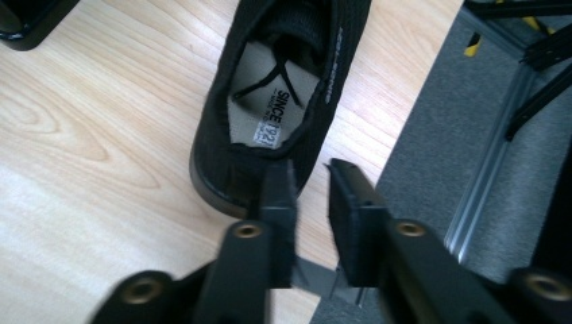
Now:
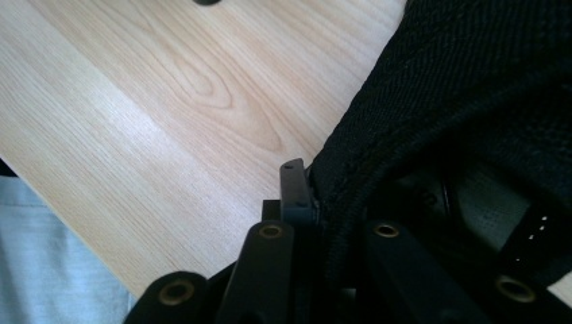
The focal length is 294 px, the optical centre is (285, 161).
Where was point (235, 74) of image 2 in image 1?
[58, 105]
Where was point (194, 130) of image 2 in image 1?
[23, 153]
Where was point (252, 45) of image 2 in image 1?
[72, 81]
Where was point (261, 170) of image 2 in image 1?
[91, 177]
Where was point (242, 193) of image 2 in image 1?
[76, 198]
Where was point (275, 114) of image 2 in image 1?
[99, 132]
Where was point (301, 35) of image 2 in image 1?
[114, 72]
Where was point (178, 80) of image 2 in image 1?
[0, 113]
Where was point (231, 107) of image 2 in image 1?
[57, 131]
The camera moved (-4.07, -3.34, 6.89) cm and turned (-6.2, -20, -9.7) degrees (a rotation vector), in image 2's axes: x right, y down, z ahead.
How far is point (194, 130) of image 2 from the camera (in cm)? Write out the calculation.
In image 1: (23, 153)
Lens distortion: small
With the camera's turn undone = (23, 153) rotated by (6.2, 20, 9.7) degrees = (172, 97)
Disparity in y = 97 − 130 = -33 px
Pixels from centre = 97 − 161 = -64 px
Depth = (focal length × move down − pixels from centre × move ahead) ÷ disparity = (294 × (-3.34) − (-64) × 6.89) ÷ (-33) = (-981.96 − (-440.96)) ÷ (-33) = -541 ÷ (-33) = 16.4 cm
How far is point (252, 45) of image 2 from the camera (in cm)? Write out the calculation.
In image 1: (72, 81)
Lens distortion: small
With the camera's turn undone = (72, 81) rotated by (6.2, 20, 9.7) degrees = (212, 38)
Disparity in x = 212 − 252 = -40 px
Pixels from centre = 212 − 285 = -73 px
Depth = (focal length × move right − pixels from centre × move ahead) ÷ disparity = (294 × (-4.07) − (-73) × 6.89) ÷ (-40) = (-1196.58 − (-502.97)) ÷ (-40) = -693.61 ÷ (-40) = 17.3 cm
